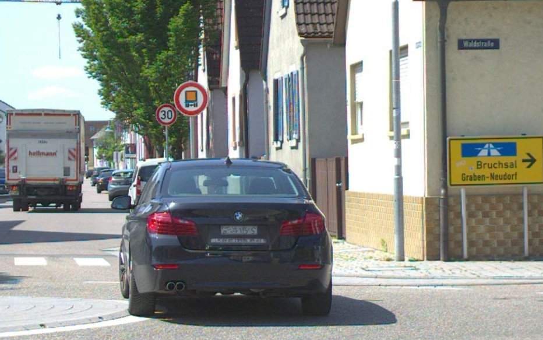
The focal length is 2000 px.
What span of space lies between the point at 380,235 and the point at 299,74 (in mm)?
12899

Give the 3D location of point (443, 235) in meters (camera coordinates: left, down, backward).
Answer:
(-2.43, 0.92, -28.36)

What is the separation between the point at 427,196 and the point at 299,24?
1722cm

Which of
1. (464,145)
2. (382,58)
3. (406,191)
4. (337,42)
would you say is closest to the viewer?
(464,145)

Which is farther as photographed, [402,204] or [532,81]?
[402,204]

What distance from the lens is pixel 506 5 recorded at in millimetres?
28521

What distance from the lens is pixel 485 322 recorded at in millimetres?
18002

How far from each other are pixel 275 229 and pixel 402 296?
4.37 meters

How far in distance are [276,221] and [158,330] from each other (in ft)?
4.59

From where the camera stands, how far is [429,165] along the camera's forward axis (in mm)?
29666

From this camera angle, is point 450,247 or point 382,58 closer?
point 450,247

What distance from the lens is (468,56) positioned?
2846cm

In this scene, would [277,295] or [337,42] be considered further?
[337,42]

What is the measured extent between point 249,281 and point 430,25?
12782 mm

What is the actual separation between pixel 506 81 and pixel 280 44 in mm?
27218

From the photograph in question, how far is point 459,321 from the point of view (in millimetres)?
18017

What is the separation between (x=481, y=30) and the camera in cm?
2848

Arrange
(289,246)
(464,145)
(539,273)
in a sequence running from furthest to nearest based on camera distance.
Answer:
(464,145)
(539,273)
(289,246)

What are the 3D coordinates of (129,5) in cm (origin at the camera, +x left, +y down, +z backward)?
(400, -460, -5620)

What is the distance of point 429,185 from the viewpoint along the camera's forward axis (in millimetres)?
29695

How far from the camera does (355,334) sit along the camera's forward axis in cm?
1690

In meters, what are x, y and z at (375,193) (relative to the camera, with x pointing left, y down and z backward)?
(-1.82, 0.41, -34.97)

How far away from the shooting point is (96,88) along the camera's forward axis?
69.0 m
